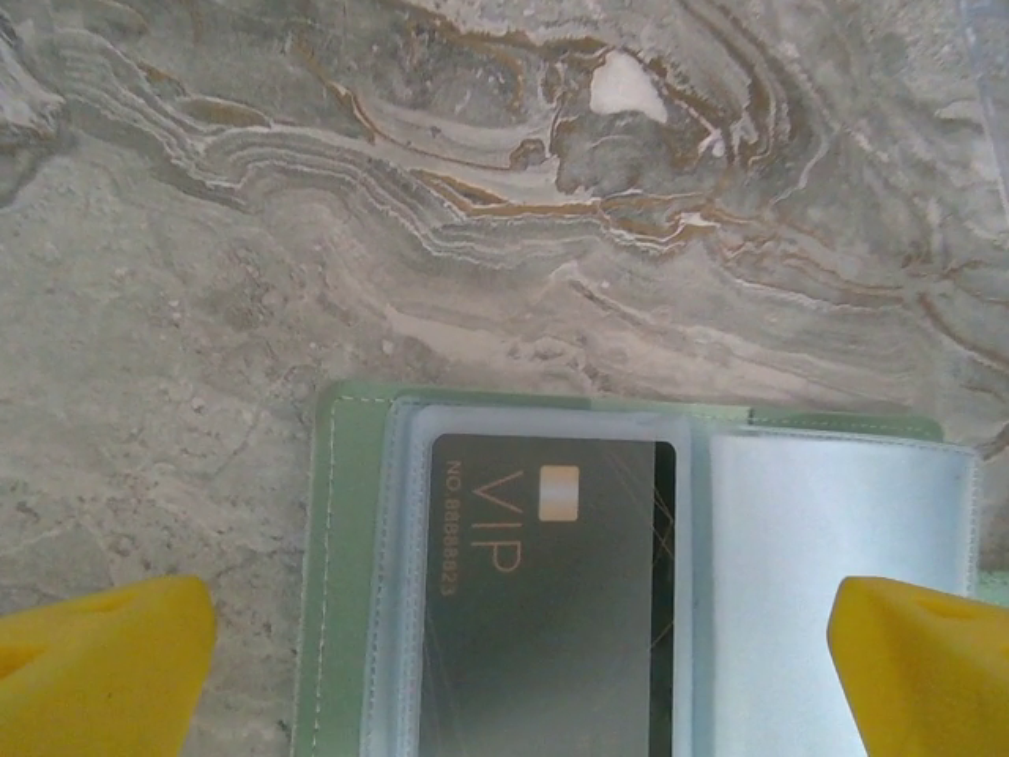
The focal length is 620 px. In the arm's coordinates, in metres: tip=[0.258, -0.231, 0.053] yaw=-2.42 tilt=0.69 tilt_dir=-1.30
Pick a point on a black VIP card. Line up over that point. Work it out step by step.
Black VIP card: pixel (544, 600)
Where the gripper would land: (467, 581)
Error right in the image ≈ 0.016 m
Error up in the image ≈ -0.005 m
Image right, in the arm's axes = (cos(yaw), sin(yaw)) = (cos(-2.42), sin(-2.42)) = (-0.751, -0.661)
Image up, in the arm's axes = (-sin(yaw), cos(yaw)) = (0.661, -0.751)
Move = error right * image right + error up * image up = 0.016 * (-0.751, -0.661) + (-0.005) * (0.661, -0.751) = (-0.015, -0.007) m
Target = tip + move = (0.258, -0.231) + (-0.015, -0.007) = (0.243, -0.238) m
Length of the move = sqrt((-0.015)^2 + (-0.007)^2) = 0.017 m
Lined up to begin with (within 0.02 m)? 0.017 < 0.02, so yes
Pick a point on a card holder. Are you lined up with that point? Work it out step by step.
Card holder: pixel (339, 552)
Where the gripper would land: (467, 581)
Error right in the image ≈ -0.024 m
Error up in the image ≈ 0.006 m
Image right, in the arm's axes = (cos(yaw), sin(yaw)) = (cos(-2.42), sin(-2.42)) = (-0.751, -0.661)
Image up, in the arm's axes = (-sin(yaw), cos(yaw)) = (0.661, -0.751)
Move = error right * image right + error up * image up = -0.024 * (-0.751, -0.661) + 0.006 * (0.661, -0.751) = (0.022, 0.011) m
Target = tip + move = (0.258, -0.231) + (0.022, 0.011) = (0.280, -0.220) m
Length of the move = sqrt(0.022^2 + 0.011^2) = 0.025 m
Lined up (within 0.02 m)? 0.025 >= 0.02, so no
